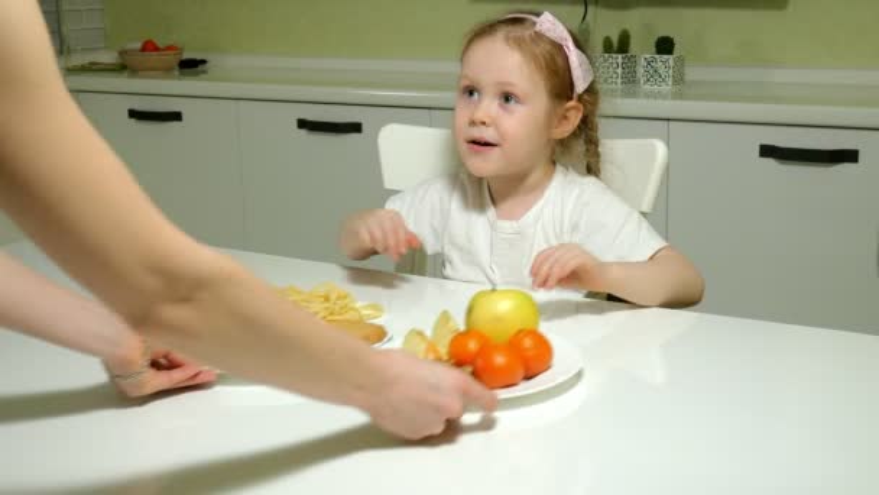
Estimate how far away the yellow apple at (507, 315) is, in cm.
133.0
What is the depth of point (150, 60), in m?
3.680
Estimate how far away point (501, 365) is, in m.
1.184
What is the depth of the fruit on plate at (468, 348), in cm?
122.8
